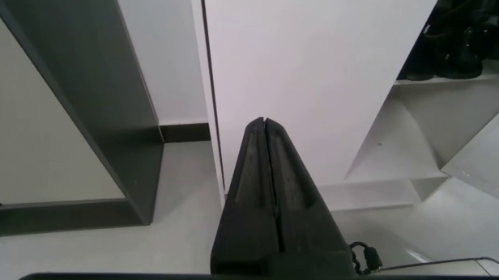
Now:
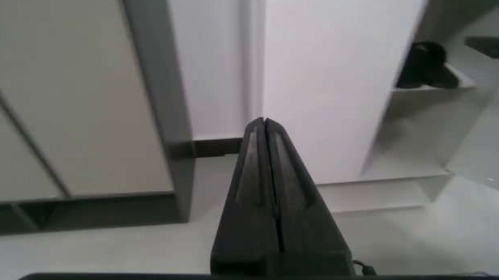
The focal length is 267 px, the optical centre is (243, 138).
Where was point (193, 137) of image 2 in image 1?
[159, 122]
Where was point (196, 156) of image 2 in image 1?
[164, 142]
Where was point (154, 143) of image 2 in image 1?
[88, 152]
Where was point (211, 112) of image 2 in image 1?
[176, 94]
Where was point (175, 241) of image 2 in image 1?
[136, 246]
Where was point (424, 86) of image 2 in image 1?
[435, 77]
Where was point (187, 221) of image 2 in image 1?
[151, 221]
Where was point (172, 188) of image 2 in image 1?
[124, 195]
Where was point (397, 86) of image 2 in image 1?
[399, 78]
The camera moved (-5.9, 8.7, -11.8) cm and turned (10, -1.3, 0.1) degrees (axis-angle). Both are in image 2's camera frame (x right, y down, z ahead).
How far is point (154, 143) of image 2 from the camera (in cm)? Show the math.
Same point in image 1: (88, 152)
Lens distortion: small
With the camera's turn undone = (88, 152) rotated by (-10, 1.3, -0.1) degrees = (92, 199)
Shift in x = 92 - 154 = -62 px
Pixels from centre = 92 - 243 = -151 px
Depth = (focal length * move right - pixels from centre * move ahead) / shift = (267 * (-5.9) - (-151) * (-11.8)) / (-62) = (-1575.3 - 1781.8) / (-62) = -3357.1 / (-62) = 54.1 cm
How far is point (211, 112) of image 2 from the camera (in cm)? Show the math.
Same point in image 1: (176, 94)
Lens distortion: small
With the camera's turn undone = (176, 94) rotated by (-10, 1.3, -0.1) degrees = (183, 141)
Shift in y = 141 - 112 = 29 px
Pixels from centre = 141 - 138 = 3 px
Depth = (focal length * move down - pixels from centre * move ahead) / shift = (267 * 8.7 - 3 * (-11.8)) / 29 = (2322.9 - (-35.4)) / 29 = 2358.3 / 29 = 81.3 cm
